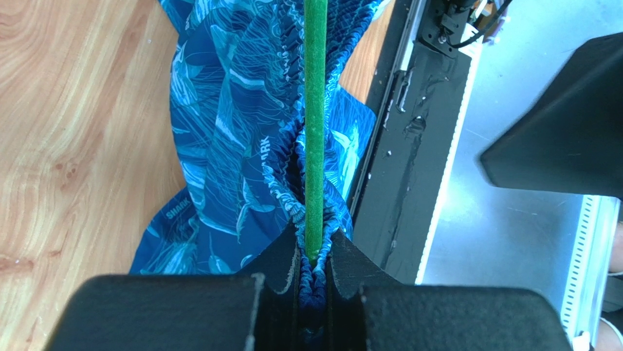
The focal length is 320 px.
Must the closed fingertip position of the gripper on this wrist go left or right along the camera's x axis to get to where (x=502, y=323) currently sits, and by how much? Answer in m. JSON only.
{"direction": "right", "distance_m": 0.019}

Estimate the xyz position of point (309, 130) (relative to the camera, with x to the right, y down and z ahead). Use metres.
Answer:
(-0.002, -0.013, 0.087)

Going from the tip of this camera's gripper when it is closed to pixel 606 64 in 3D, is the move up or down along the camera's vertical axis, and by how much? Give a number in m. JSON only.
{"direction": "up", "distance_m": 0.057}

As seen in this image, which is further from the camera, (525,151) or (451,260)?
(451,260)

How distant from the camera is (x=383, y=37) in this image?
423 mm

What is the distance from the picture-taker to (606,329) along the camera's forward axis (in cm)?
61.3

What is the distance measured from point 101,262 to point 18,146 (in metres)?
0.123

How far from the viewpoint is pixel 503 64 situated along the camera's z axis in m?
0.506

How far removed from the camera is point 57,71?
0.283 m

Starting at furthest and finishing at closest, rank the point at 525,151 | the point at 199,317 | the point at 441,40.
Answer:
the point at 441,40 → the point at 525,151 → the point at 199,317

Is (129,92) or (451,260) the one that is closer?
(129,92)

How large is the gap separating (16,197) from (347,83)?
0.354 meters

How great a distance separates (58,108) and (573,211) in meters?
0.782

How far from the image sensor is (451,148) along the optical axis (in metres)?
0.462

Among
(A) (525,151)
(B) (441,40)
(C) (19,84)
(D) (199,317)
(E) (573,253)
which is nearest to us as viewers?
(D) (199,317)

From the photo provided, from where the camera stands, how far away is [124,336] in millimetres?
30

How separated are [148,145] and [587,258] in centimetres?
76.9

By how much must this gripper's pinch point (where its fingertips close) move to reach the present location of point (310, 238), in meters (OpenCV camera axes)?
(-0.001, -0.001, -0.053)

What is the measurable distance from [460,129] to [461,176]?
69 millimetres

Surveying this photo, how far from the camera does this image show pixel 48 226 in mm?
281

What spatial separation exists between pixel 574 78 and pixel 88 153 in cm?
35.4

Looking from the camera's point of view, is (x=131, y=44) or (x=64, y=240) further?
(x=131, y=44)

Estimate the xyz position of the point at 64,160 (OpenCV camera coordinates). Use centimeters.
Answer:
(-23.0, -1.7, 28.5)

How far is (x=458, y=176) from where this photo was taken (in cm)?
46.7

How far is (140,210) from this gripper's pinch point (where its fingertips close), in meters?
0.235

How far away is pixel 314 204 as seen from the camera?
0.304 ft

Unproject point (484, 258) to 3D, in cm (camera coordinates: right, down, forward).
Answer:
(26.1, 12.4, 48.7)
